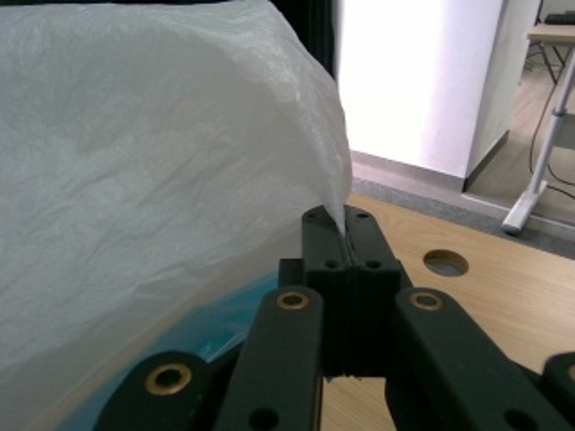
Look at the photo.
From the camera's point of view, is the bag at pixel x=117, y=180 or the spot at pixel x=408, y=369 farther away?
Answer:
the bag at pixel x=117, y=180
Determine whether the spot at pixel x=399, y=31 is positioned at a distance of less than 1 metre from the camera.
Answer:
no
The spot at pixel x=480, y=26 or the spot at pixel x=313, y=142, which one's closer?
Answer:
the spot at pixel x=313, y=142
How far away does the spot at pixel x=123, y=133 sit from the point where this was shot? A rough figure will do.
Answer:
0.14 metres
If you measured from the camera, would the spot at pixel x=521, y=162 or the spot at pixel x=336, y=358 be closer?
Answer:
the spot at pixel x=336, y=358
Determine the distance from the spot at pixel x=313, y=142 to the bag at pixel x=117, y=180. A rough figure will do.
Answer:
0.07 metres
